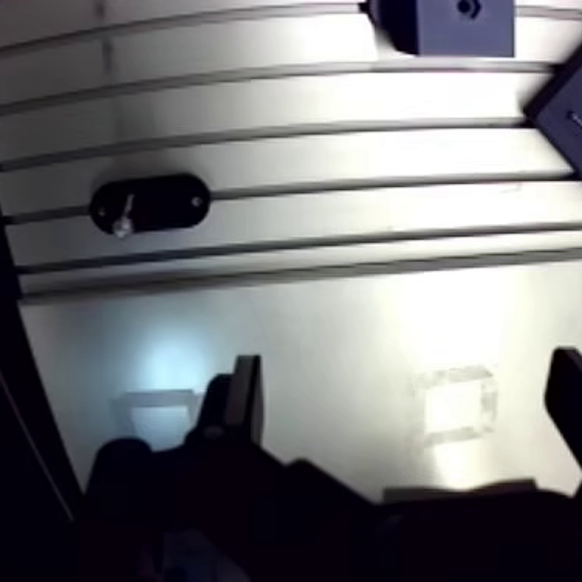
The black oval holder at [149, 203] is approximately 47 millimeters in width.
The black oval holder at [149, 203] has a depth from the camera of 478 millimeters.
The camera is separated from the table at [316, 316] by 538 millimeters.
